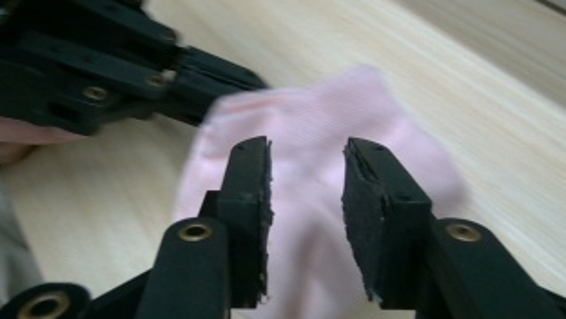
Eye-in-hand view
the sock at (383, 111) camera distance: 16.6 cm
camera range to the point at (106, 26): 14.7 cm
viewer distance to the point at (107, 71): 13.4 cm
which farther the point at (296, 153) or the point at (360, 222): the point at (296, 153)
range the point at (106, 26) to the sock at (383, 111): 11.5 cm
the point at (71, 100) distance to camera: 12.8 cm
